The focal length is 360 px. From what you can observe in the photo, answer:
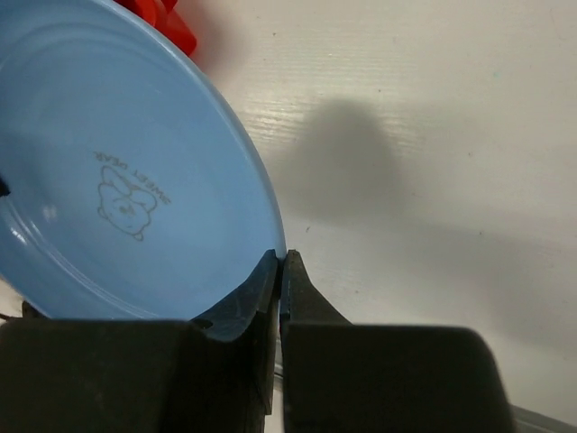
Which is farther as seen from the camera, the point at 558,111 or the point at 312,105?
the point at 312,105

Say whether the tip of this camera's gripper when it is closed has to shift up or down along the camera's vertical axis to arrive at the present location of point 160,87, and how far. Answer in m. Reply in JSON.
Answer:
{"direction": "up", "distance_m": 0.070}

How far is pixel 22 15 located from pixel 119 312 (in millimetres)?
157

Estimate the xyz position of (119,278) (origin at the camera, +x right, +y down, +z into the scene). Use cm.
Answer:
(-10.5, 3.8, 20.8)

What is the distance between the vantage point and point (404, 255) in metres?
0.302

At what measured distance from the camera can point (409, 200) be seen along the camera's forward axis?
29.4 cm

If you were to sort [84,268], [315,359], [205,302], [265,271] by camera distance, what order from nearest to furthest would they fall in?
[315,359] < [265,271] < [205,302] < [84,268]

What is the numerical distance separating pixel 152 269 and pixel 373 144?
0.199 meters

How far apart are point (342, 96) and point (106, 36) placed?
203mm

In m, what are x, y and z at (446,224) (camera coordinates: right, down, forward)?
(0.122, 0.008, 0.286)

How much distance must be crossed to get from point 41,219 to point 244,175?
0.146 meters

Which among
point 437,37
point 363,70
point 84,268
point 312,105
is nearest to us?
point 84,268

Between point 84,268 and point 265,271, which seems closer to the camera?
point 265,271

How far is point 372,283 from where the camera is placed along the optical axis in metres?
0.317

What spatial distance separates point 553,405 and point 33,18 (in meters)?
0.407

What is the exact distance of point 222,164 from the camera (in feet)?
0.494

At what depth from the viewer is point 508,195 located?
0.266 meters

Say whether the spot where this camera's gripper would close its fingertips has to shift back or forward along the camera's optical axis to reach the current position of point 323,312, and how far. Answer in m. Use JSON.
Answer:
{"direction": "back", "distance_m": 0.067}

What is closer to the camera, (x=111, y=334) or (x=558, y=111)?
(x=111, y=334)

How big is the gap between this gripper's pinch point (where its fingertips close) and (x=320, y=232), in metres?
0.181

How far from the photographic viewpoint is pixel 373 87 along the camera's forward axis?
0.292m

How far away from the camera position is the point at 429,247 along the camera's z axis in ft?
0.963

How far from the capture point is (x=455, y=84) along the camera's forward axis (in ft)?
0.882

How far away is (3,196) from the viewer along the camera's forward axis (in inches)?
8.04

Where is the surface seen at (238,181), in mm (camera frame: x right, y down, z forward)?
(-25, -14, 151)

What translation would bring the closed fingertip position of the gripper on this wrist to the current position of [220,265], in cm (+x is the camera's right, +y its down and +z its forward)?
(-3.3, 0.7, 2.9)
